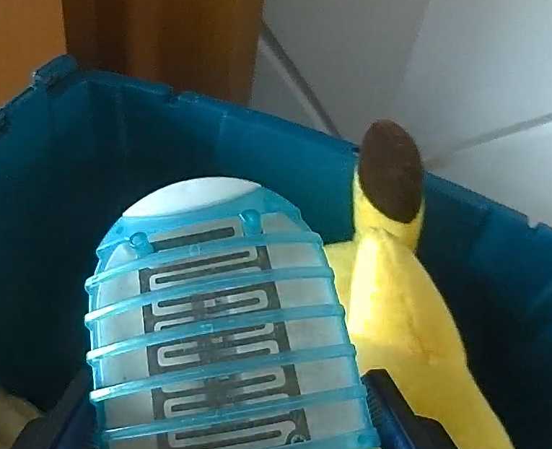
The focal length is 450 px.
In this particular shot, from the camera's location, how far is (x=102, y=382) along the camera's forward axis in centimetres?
9.4

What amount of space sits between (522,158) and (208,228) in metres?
0.389

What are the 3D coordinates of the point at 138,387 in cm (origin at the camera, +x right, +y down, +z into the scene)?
(-3.1, 3.7, 9.2)

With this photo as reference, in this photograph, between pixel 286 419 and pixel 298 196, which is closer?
pixel 286 419

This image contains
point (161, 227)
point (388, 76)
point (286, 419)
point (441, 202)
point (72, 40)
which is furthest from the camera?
point (388, 76)

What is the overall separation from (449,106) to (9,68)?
0.389 metres

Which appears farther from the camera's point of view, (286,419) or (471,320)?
(471,320)

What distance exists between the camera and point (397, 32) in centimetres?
35.6

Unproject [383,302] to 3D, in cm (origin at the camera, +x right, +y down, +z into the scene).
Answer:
(4.1, 2.9, 16.2)

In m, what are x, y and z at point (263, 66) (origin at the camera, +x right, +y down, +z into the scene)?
(-0.011, -0.154, 0.416)

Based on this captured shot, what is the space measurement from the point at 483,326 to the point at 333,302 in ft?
0.759

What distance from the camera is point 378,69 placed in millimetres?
385

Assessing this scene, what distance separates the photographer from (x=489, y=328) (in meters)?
0.284

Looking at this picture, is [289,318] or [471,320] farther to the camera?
[471,320]

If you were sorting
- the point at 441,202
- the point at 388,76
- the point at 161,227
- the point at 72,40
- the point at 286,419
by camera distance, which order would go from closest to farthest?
the point at 286,419
the point at 161,227
the point at 441,202
the point at 72,40
the point at 388,76

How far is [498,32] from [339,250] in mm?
258

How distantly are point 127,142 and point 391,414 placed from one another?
0.816 ft

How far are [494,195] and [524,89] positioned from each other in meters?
0.122

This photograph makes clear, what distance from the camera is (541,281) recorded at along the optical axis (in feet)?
0.813

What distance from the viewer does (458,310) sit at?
0.287 m

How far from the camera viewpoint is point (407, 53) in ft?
1.201

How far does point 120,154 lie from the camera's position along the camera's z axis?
0.947 ft

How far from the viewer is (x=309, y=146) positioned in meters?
0.242
